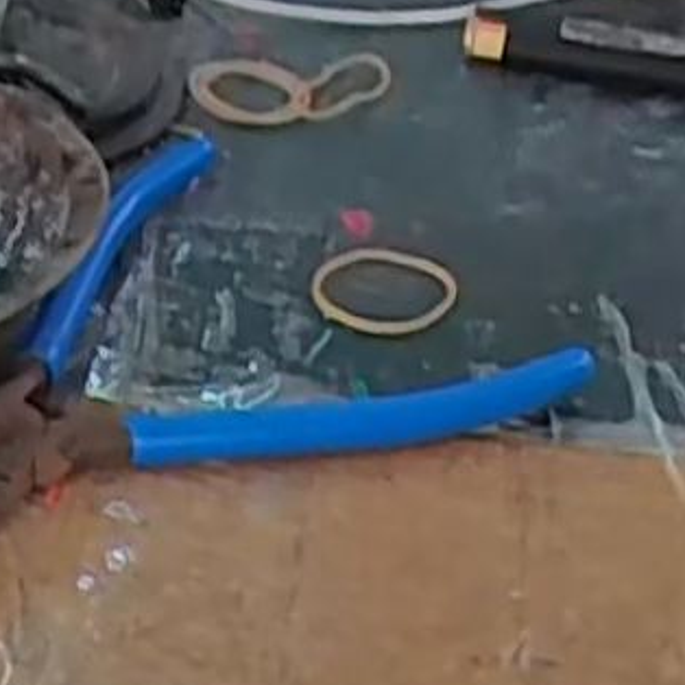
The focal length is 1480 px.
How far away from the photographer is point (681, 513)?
0.994ft

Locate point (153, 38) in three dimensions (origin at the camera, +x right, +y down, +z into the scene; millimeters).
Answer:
(-56, -90, 439)

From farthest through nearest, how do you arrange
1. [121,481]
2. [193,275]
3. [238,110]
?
1. [238,110]
2. [193,275]
3. [121,481]

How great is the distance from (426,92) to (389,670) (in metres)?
0.22

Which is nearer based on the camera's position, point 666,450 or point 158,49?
point 666,450

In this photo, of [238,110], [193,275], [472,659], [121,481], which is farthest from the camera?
[238,110]

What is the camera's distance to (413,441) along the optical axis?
1.022ft

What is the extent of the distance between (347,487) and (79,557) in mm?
56

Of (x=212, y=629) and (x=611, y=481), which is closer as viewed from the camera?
(x=212, y=629)

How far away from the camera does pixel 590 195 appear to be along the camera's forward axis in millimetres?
404

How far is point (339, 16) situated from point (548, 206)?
11.1cm

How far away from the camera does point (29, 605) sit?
0.27 metres

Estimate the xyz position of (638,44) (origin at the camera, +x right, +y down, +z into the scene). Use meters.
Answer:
(0.087, -0.088, 0.449)

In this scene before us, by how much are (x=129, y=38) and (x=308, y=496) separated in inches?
7.35

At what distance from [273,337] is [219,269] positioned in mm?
30

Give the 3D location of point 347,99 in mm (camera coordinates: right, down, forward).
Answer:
(1, -70, 430)

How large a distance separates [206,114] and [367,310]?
0.10 metres

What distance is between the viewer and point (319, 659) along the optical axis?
0.27 m

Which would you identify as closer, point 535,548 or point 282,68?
point 535,548

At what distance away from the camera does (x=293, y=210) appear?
1.256ft

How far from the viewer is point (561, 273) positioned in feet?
1.22

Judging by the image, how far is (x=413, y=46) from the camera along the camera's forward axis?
0.46 metres

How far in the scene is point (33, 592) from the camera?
0.27 meters
